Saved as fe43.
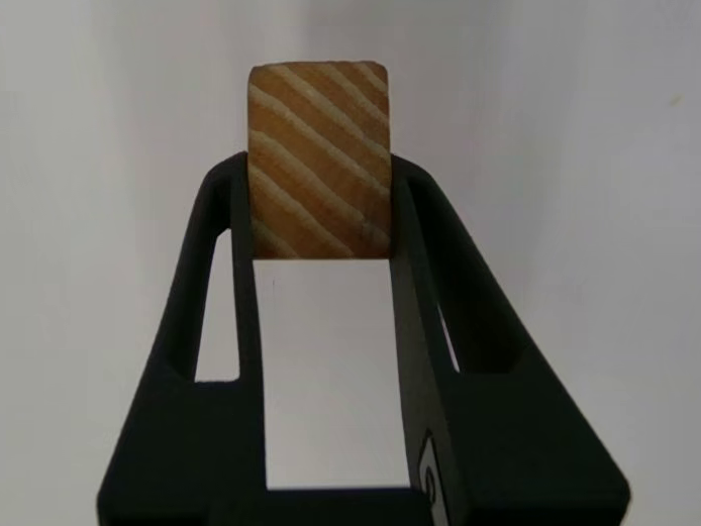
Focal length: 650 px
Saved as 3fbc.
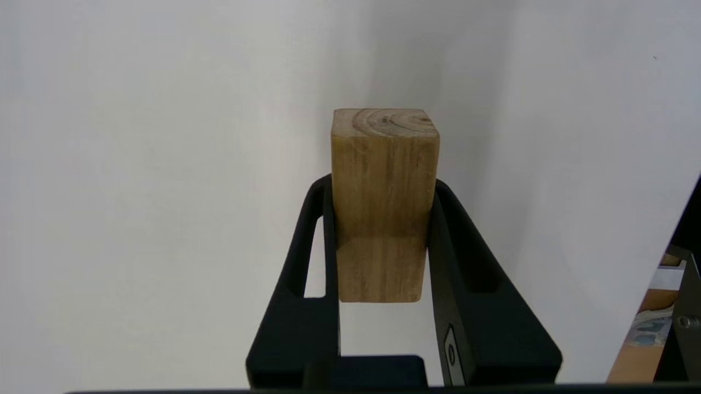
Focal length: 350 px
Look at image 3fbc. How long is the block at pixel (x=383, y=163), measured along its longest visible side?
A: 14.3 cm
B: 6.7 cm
B
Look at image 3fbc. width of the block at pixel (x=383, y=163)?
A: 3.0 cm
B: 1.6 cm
A
